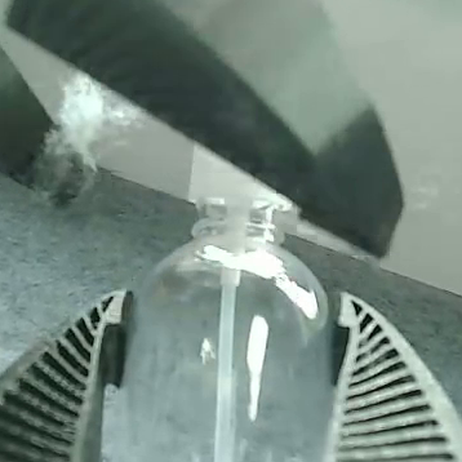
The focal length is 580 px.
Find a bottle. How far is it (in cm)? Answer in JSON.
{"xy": [223, 409], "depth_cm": 10.0}
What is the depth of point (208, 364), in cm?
10.4
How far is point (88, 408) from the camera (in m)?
0.092
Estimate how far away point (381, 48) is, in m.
0.413
